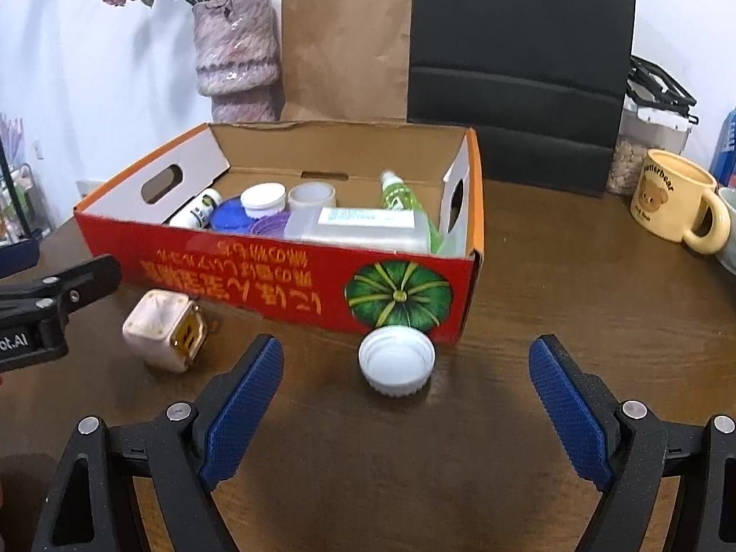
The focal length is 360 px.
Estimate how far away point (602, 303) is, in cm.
23.8
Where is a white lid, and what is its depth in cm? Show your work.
Position in the image: (394, 357)
Opposite edges: (359, 361), (434, 361)
Apparent size = 434 - 359 = 75 px
Real size ≈ 3.9 cm
Depth = focal length · real size / apparent size = 360 · 3.9 / 75 = 18.7 cm
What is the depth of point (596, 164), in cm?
37.2
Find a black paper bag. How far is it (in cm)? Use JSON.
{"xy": [523, 11], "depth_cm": 31.0}
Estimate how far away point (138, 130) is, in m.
0.639
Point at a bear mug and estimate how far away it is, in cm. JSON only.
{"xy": [674, 197], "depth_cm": 29.3}
